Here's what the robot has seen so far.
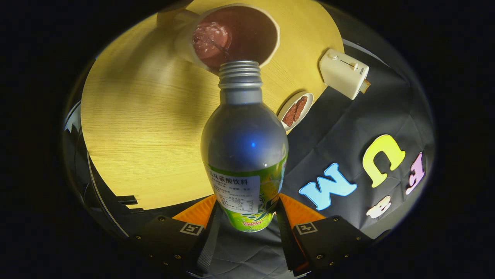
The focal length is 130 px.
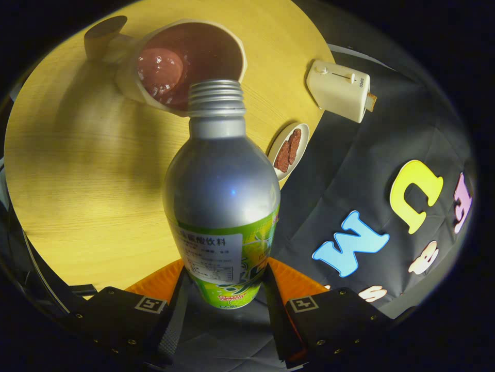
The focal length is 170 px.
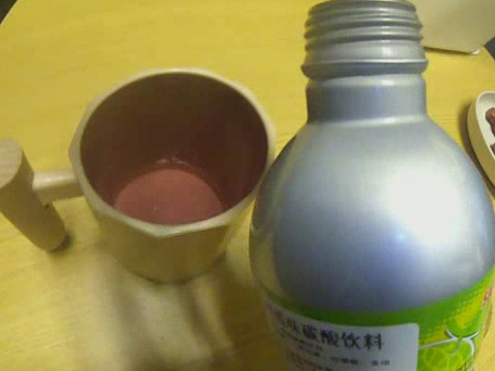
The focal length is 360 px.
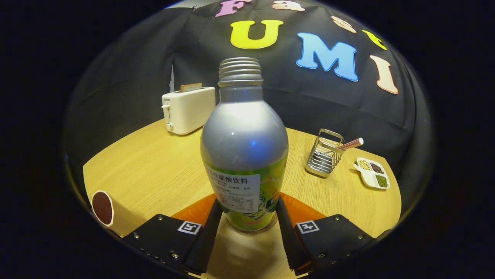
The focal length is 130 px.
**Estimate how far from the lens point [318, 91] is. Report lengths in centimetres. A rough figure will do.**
45 cm

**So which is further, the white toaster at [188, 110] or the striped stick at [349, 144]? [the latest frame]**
The white toaster

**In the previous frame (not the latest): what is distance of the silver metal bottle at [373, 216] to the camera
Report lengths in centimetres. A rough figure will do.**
6 cm

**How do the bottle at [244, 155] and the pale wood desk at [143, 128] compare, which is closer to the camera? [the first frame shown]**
The bottle

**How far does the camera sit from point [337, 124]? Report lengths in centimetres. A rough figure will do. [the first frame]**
57 cm

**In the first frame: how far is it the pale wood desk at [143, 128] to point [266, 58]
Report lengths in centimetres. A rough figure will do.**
25 cm

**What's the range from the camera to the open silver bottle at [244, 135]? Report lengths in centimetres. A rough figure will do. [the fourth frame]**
7 cm

